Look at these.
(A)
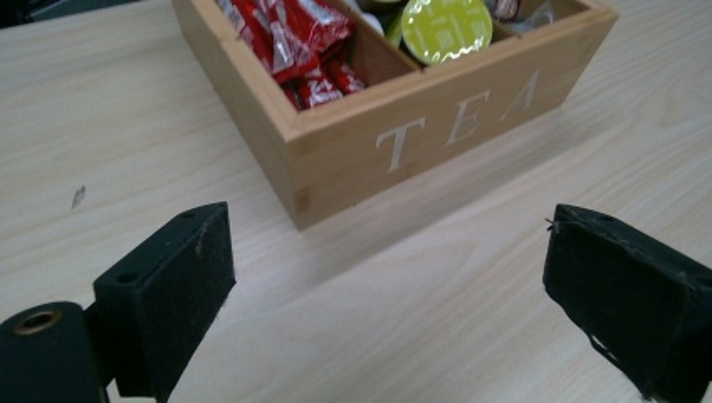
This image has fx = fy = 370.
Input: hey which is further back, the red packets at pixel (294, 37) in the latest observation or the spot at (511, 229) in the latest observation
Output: the spot at (511, 229) in the latest observation
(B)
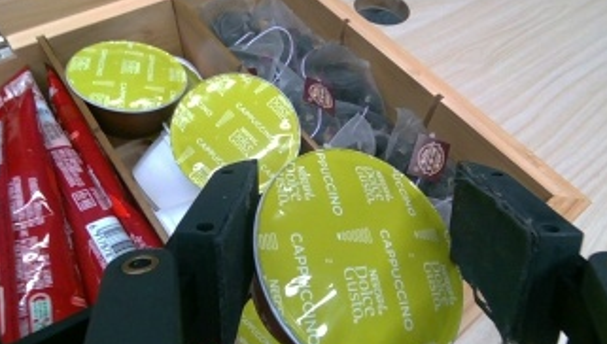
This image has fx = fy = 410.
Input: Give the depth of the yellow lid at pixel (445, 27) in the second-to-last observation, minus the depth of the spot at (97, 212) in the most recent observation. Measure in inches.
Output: 2.1 inches
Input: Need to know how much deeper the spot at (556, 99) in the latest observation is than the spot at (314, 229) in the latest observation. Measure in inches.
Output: about 8.3 inches
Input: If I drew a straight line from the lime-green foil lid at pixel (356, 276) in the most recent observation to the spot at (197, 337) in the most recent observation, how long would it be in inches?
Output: about 1.3 inches
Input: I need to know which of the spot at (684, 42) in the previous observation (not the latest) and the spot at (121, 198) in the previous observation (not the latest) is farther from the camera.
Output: the spot at (684, 42) in the previous observation (not the latest)
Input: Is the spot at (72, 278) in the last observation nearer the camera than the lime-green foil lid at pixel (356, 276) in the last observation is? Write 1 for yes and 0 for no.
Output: 0
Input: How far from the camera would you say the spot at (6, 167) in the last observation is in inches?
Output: about 6.0 inches
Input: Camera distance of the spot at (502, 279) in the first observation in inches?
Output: about 7.9 inches
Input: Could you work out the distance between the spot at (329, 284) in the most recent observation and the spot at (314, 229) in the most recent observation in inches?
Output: about 0.5 inches
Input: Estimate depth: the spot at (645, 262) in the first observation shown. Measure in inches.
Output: about 2.6 inches
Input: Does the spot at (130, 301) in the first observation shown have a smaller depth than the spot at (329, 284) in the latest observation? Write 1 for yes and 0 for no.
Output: 1
